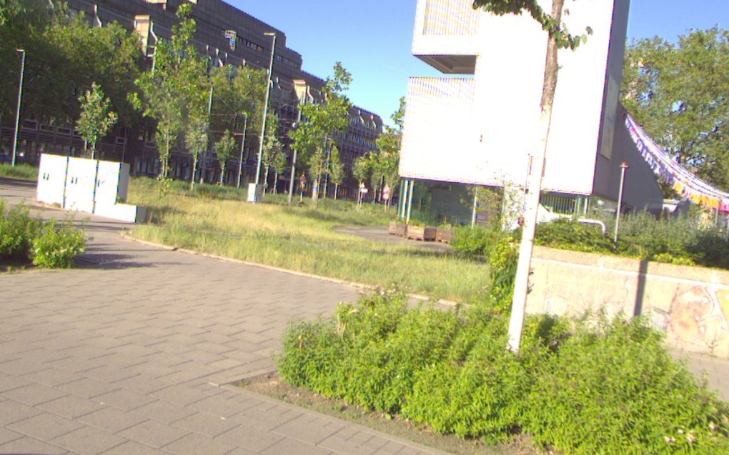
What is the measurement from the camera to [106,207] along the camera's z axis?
18.6m

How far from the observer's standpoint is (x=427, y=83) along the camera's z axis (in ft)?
116

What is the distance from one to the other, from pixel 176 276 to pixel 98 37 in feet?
249

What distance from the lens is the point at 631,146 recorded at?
41173 mm

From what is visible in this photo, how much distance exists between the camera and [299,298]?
8500 millimetres

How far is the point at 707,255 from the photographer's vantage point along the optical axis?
13.2 m

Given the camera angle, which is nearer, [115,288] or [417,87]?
[115,288]

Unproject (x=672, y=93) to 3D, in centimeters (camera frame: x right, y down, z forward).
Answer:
(3050, -1292, 7108)

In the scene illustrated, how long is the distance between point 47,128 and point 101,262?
66372 mm

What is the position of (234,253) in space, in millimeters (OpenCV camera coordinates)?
(-2163, 404, 11564)

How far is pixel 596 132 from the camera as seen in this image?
31776mm

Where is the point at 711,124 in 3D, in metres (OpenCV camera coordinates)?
(32.25, -9.26, 66.90)

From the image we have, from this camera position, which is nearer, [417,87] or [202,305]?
[202,305]

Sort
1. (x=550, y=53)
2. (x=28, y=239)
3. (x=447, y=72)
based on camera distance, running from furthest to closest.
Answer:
(x=447, y=72) > (x=28, y=239) > (x=550, y=53)

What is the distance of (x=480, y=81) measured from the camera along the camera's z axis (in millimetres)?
34174

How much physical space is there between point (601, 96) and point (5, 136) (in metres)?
66.1

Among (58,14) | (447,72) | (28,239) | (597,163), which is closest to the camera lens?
(28,239)

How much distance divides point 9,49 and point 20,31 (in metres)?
61.2

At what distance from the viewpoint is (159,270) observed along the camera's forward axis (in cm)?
931

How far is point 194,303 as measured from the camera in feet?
24.3

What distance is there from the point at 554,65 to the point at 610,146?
101 feet

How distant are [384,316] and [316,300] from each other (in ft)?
8.84

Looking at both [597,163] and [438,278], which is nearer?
[438,278]
